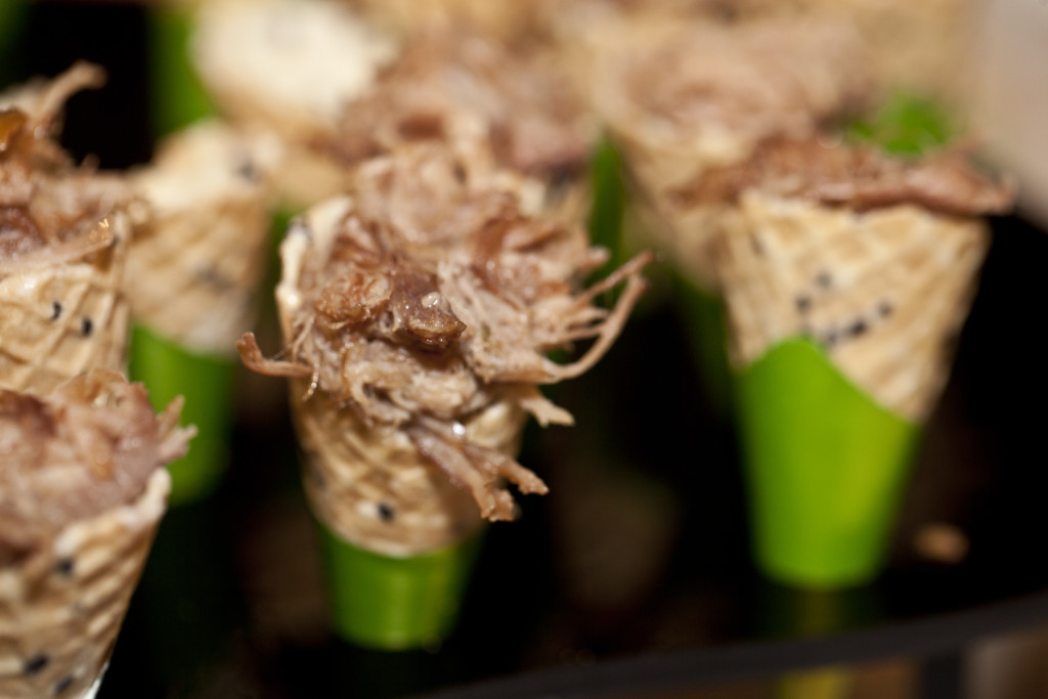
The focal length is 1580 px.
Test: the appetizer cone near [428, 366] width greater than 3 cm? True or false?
true

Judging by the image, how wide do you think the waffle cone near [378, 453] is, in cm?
3.5 cm

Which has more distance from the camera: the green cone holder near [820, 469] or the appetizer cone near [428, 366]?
the green cone holder

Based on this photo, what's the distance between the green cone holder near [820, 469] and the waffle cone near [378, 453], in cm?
9.6 cm

